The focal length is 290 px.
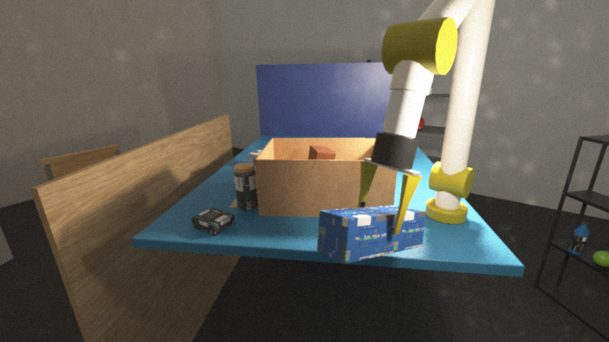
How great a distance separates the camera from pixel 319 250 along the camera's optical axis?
48.7 cm

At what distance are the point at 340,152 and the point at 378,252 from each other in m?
0.576

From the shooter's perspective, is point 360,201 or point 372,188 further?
point 372,188

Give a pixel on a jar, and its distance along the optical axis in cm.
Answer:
[245,186], 84.1 cm

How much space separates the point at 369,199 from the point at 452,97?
0.330 m

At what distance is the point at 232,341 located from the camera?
1.493m

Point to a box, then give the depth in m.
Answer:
[368,232], 0.466 m

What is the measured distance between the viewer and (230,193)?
1.003 metres

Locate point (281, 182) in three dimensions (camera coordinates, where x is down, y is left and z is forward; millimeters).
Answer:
(33, 63, 805)

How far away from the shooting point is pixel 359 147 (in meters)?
1.015

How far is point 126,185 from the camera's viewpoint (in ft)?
3.310

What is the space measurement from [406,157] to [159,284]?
117.7cm

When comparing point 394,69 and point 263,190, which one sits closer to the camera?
point 394,69

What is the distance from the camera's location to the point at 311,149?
0.910 metres

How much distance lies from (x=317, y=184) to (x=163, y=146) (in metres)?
0.757

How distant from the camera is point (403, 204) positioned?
18.84 inches

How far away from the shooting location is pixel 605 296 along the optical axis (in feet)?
5.738

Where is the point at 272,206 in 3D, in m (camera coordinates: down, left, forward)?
(0.102, 0.090, 0.831)
